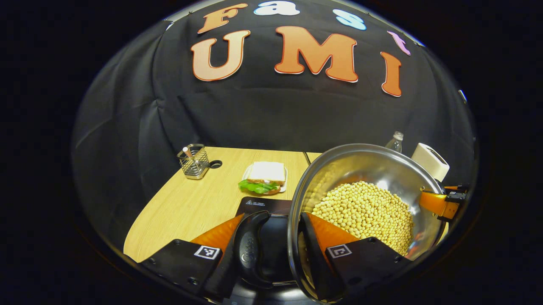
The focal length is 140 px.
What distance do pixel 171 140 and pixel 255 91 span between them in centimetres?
49.1

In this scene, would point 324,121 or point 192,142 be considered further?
point 192,142

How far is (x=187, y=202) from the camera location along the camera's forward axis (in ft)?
0.935

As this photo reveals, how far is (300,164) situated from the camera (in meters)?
0.480

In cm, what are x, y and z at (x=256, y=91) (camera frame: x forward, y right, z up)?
(46.9, -5.9, 27.4)

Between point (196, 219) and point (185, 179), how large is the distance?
0.581 feet

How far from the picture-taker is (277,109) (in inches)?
19.88

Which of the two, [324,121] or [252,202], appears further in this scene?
[324,121]

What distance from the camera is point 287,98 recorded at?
473 mm

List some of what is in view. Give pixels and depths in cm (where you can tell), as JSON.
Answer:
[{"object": "plate", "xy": [284, 182], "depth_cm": 35.2}, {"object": "black induction cooktop", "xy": [265, 205], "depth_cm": 26.2}, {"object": "wooden table", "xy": [191, 203], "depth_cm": 28.4}, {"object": "steel pot", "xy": [360, 165]}, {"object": "wire utensil holder", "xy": [193, 161]}]

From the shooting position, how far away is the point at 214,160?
46.9 centimetres

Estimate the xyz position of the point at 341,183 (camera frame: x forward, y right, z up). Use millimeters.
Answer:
(198, 117, -56)

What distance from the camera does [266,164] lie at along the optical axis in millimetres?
417

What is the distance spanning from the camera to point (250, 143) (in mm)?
627

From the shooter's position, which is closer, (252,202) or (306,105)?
(252,202)

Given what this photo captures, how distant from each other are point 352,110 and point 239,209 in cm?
56.2

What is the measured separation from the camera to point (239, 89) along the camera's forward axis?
469mm

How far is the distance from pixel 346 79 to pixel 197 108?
2.191ft
